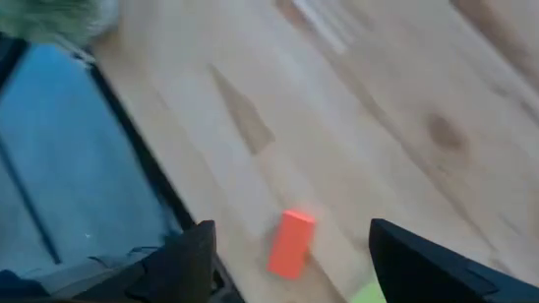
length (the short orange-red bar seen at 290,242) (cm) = 6.7
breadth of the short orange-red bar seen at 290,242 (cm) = 3.3
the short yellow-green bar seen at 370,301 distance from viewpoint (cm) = 27.5
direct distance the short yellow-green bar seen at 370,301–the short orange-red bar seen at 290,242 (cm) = 8.7
